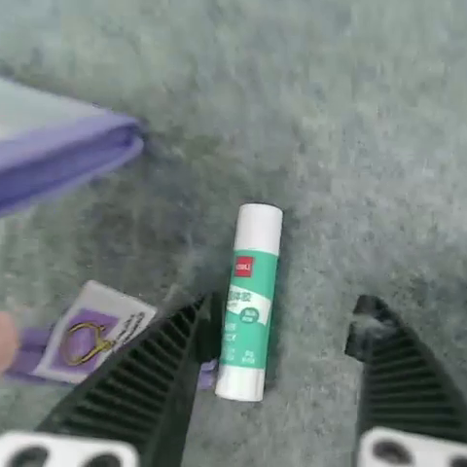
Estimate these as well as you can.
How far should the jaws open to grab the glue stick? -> Roughly 1.9 centimeters.
